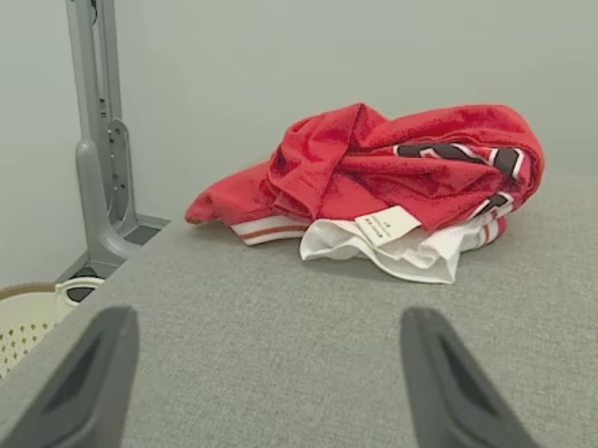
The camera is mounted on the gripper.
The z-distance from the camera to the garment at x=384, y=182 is 0.441 m.
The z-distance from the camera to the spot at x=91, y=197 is 0.963 m.
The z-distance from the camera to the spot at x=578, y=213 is 0.498 m.
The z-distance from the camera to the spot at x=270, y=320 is 0.363 m.
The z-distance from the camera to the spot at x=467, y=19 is 0.861 m.
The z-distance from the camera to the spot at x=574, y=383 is 0.324 m.
